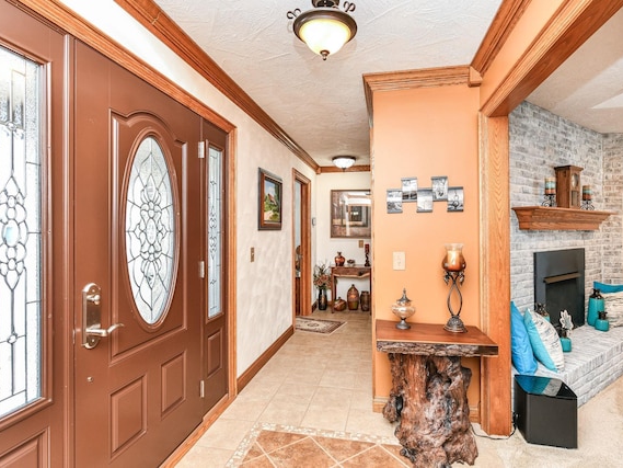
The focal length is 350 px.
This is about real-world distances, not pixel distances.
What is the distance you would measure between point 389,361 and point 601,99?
2.96m

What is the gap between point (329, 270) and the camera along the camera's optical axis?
624 centimetres

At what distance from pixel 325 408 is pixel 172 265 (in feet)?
5.34

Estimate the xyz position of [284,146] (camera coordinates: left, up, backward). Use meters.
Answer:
(0.34, 1.07, -4.33)

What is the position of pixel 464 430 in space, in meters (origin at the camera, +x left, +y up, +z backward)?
(-0.94, -1.20, -2.20)

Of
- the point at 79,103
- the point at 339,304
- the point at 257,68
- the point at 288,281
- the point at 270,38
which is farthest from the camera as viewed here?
the point at 339,304

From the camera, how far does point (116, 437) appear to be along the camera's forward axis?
1638 mm

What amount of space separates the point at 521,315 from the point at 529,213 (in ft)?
2.78

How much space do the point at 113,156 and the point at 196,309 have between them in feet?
3.71

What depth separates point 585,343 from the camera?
327 cm

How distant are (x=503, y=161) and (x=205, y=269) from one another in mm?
2153

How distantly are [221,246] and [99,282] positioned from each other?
122 cm

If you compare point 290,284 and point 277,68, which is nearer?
point 277,68

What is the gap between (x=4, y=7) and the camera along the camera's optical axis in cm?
115

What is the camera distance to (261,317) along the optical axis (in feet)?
11.7

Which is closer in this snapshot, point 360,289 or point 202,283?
point 202,283

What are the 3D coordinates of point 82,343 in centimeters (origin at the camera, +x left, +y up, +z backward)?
(94, -45, -144)

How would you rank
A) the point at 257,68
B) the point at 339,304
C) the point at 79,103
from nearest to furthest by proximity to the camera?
the point at 79,103, the point at 257,68, the point at 339,304

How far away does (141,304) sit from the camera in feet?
6.02

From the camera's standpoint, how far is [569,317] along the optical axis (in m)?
3.41

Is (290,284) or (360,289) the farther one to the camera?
(360,289)

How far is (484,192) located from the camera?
8.14 ft

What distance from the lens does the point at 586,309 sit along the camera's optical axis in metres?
3.92
